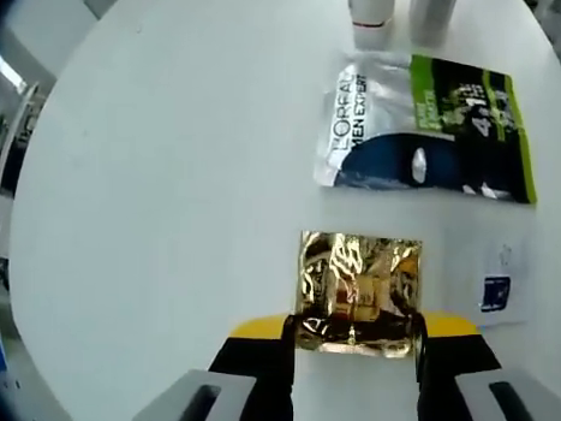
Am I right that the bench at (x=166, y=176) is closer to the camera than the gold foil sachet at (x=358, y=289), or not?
nope

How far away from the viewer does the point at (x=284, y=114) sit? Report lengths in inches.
Around 6.9 inches.

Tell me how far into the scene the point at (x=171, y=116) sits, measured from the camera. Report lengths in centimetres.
Somewhere near 21.1 centimetres.

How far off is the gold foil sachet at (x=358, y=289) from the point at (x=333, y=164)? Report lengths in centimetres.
My estimate is 7.7 centimetres.

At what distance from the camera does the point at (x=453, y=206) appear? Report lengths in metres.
It's about 0.128 metres away.

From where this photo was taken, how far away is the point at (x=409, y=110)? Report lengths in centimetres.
About 14.6 centimetres.

